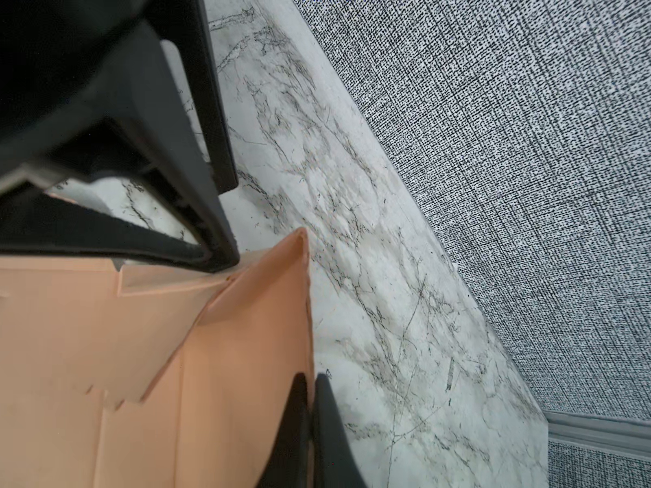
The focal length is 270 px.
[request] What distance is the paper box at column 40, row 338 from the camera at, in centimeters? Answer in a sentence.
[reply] In this image, the depth of the paper box at column 40, row 338 is roughly 13 cm.
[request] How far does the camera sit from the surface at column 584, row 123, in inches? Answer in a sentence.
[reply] Seen from the camera, the surface at column 584, row 123 lies at a depth of 13 in.
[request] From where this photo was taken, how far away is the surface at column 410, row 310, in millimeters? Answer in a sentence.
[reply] In this image, the depth of the surface at column 410, row 310 is roughly 359 mm.
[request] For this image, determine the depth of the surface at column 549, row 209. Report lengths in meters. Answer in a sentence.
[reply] The camera is separated from the surface at column 549, row 209 by 0.37 m.
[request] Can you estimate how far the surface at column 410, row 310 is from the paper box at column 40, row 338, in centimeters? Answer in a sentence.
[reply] The distance separating the paper box at column 40, row 338 and the surface at column 410, row 310 is roughly 34 cm.
